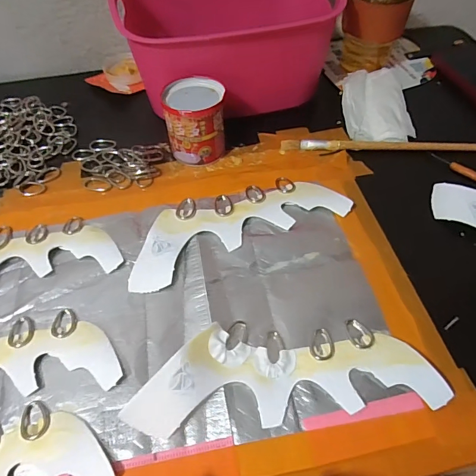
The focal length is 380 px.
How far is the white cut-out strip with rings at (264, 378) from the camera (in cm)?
30.2
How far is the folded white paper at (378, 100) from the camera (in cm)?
49.7
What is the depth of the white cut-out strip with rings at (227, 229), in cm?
39.3
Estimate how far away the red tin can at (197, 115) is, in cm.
43.4
